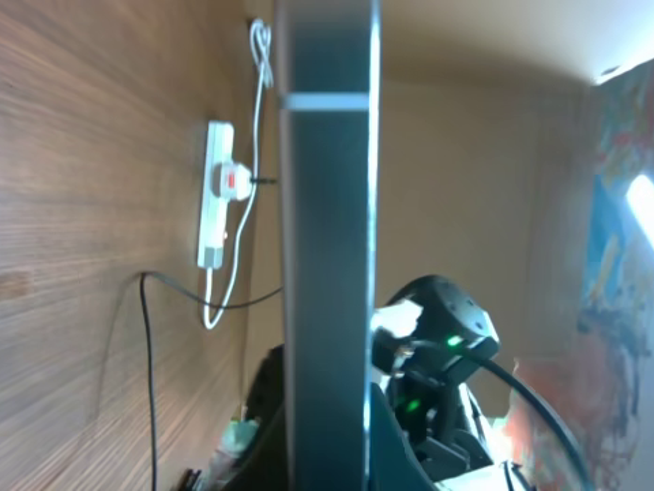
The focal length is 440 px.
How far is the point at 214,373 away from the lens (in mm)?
772

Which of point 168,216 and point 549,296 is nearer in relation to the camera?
point 168,216

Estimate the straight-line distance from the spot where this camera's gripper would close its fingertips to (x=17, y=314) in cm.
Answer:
25.9

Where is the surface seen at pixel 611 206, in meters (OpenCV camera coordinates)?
(1.689, -0.230, 2.551)

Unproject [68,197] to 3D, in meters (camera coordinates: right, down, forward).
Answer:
(-0.180, -0.034, 0.313)

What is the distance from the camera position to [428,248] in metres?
1.021

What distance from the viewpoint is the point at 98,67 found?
0.334m

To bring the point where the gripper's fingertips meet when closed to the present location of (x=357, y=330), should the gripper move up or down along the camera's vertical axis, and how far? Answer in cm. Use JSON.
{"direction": "up", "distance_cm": 2.3}

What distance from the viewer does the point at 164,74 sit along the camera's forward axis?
451 mm

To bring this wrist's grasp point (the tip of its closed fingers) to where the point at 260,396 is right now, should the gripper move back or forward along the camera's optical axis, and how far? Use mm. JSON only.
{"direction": "forward", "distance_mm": 189}

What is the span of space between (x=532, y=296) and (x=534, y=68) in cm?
51.1

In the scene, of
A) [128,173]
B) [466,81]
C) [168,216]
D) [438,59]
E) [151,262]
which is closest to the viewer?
[128,173]

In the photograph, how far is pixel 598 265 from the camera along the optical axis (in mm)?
2586

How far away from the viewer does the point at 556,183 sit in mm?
1011

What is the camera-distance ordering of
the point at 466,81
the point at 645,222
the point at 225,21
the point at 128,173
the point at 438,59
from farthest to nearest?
1. the point at 645,222
2. the point at 466,81
3. the point at 438,59
4. the point at 225,21
5. the point at 128,173

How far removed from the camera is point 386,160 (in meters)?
1.001

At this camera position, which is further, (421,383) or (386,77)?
(386,77)

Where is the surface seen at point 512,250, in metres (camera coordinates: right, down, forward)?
(0.440, 0.011, 1.026)

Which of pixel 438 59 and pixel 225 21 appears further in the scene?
pixel 438 59

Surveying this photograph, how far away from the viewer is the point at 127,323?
1.388ft

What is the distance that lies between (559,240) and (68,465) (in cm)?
102.8

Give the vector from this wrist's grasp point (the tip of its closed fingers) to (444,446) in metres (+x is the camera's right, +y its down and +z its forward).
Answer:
(0.086, 0.116, 0.229)

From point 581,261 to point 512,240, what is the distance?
174mm

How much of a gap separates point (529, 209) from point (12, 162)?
1005mm

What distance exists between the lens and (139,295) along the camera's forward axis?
44.4cm

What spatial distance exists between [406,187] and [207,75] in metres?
0.547

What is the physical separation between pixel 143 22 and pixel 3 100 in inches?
7.54
